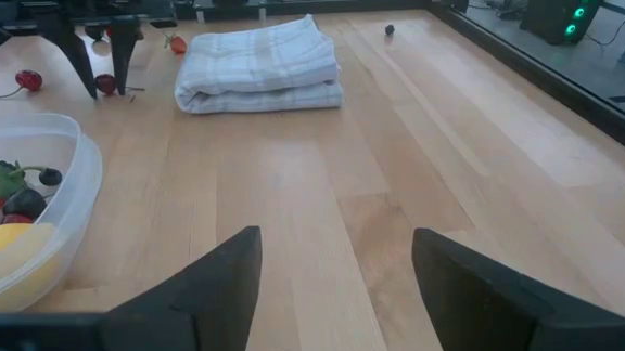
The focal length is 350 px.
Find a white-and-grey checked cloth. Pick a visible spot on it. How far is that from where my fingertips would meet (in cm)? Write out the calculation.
Where the fingertips would meet: at (335, 253), depth ≈ 10.9 cm
White-and-grey checked cloth: at (264, 69), depth ≈ 35.8 cm
Ahead = object depth - fingertip depth = 35.8 - 10.9 = 24.9 cm
Right of the fingertips ≈ -4.8 cm
Down from the fingertips ≈ -14.4 cm
Distance = √(ahead² + right² + down²) = √(24.9² + (-4.8)² + (-14.4)²) = 29.2 cm
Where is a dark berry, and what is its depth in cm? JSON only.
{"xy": [25, 204], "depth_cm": 23.5}
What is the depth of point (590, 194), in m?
0.279
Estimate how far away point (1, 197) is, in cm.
24.0
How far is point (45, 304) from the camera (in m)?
0.209
